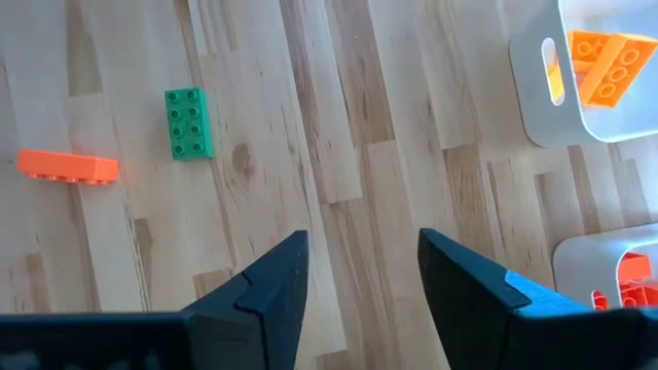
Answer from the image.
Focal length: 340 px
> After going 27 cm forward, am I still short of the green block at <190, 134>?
No.
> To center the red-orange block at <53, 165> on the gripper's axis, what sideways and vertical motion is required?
25.3 cm left, then 2.8 cm down.
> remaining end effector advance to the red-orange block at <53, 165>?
17.5 cm.
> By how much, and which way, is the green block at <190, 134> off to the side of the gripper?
14.3 cm left.
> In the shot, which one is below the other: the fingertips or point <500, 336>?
Point <500, 336>.
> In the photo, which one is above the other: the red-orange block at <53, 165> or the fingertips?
The red-orange block at <53, 165>.
